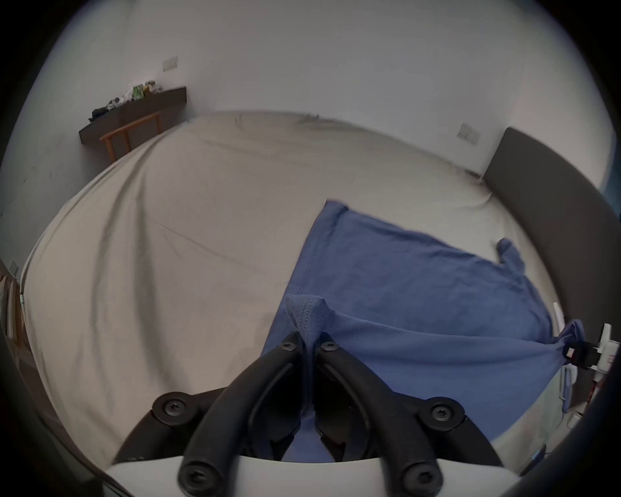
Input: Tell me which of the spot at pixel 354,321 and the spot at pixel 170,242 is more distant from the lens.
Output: The spot at pixel 170,242
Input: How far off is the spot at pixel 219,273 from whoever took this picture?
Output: Approximately 0.218m
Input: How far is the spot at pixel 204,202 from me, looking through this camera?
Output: Approximately 0.306m
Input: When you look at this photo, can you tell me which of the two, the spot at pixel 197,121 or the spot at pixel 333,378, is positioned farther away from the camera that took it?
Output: The spot at pixel 197,121
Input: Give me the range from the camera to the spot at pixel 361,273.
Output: Approximately 0.248m
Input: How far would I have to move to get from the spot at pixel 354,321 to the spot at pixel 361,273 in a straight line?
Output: Approximately 0.078m
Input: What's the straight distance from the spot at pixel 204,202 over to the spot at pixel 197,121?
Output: Approximately 0.925m
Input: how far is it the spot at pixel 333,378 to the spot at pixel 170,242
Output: Approximately 0.290m
